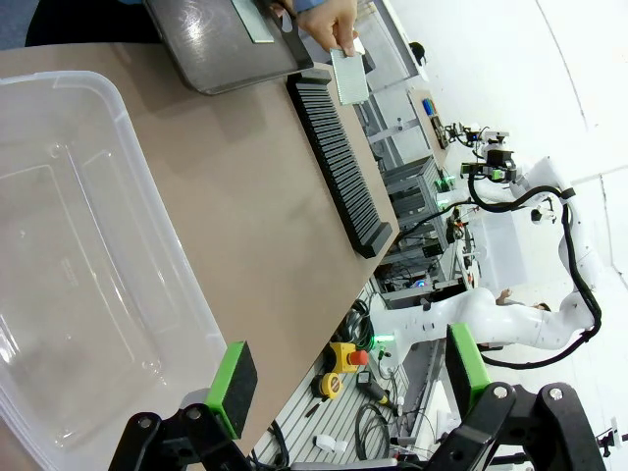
closer to camera (pixel 234,310 vs pixel 439,185):
Pixel 234,310.
distance camera to pixel 127,94:
0.40m.
pixel 407,254 observed depth:
2.80m.
distance from camera to pixel 568,54:
2.83m.
range to pixel 189,55:
0.45m.
